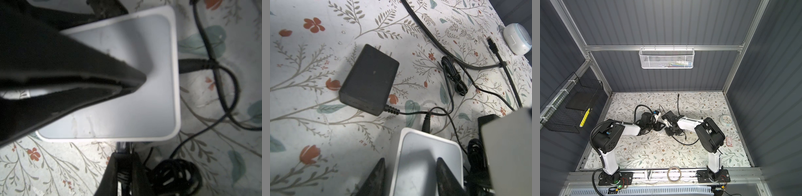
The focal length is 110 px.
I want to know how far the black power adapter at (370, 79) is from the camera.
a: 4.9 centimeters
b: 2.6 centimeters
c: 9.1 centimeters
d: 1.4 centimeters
c
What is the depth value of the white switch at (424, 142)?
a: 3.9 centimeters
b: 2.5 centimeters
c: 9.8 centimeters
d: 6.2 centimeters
c
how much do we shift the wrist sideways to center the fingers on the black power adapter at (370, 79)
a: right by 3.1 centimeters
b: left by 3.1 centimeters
b
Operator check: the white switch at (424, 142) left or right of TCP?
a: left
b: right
b
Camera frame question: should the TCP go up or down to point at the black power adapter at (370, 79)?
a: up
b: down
a
